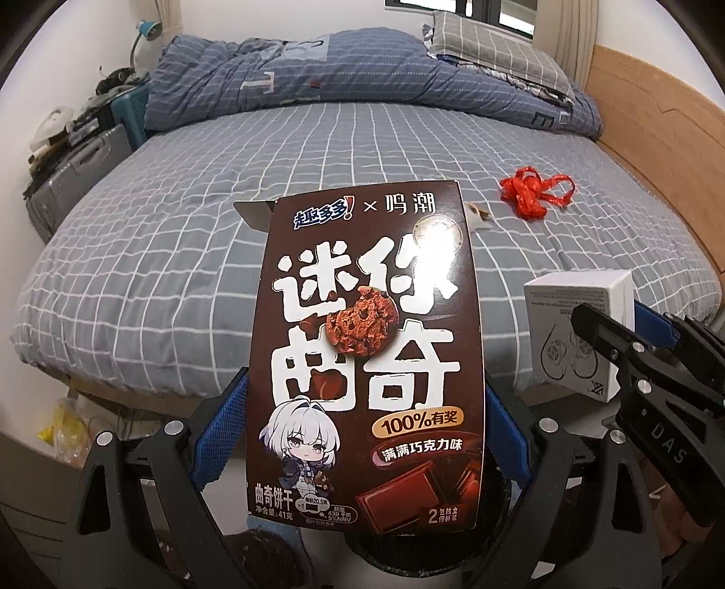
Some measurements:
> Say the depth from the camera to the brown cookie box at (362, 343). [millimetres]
99 mm
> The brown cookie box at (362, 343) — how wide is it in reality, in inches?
1 in
